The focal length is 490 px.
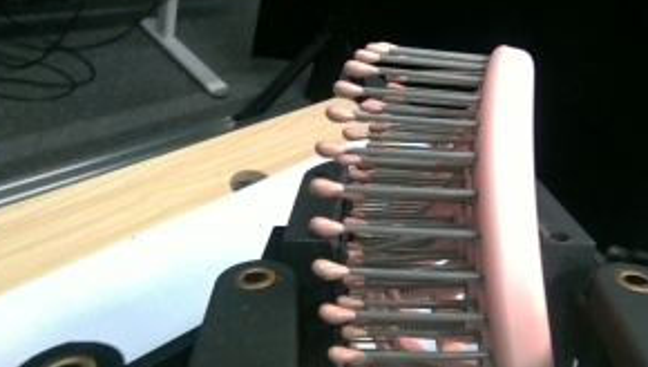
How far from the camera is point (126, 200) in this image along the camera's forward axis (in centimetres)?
49.4

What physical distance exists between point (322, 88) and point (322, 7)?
289mm

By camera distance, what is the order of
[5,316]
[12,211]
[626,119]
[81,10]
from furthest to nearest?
[81,10] > [626,119] > [12,211] > [5,316]

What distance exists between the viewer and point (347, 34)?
1.615m

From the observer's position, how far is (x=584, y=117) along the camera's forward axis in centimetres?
115.6

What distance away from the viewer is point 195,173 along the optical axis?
543mm

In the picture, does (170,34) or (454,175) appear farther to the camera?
(170,34)

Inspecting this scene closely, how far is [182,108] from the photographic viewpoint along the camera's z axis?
1.683m

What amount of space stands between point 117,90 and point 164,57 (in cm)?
27.1

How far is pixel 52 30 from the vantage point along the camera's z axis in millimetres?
1791

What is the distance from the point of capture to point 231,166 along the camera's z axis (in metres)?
0.564

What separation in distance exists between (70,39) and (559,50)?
5.317 feet

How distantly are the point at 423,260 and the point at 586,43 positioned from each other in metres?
1.245

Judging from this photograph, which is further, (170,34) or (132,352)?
(170,34)

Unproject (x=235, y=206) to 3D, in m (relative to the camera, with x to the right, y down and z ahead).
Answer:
(-0.087, 0.023, 0.496)

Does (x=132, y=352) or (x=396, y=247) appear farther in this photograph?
(x=132, y=352)

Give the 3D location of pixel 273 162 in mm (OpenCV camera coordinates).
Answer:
(-58, -26, 586)

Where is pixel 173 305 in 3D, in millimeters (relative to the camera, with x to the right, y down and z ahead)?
(-119, 97, 404)

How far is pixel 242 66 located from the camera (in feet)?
6.431

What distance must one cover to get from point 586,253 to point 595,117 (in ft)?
4.087

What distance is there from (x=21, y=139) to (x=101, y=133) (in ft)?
0.648

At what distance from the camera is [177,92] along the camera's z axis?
1.733 m

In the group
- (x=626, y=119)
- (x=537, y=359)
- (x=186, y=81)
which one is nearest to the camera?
(x=537, y=359)
